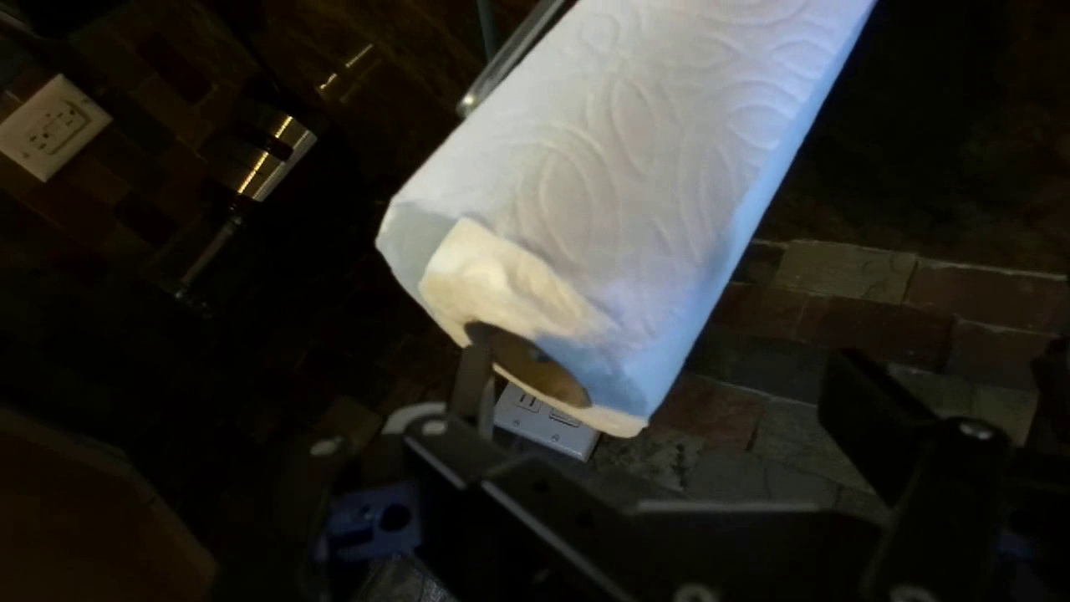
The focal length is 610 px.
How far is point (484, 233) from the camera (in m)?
0.129
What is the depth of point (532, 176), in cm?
13.4
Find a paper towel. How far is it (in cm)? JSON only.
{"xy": [570, 222], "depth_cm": 13.0}
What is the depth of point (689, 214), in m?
0.139
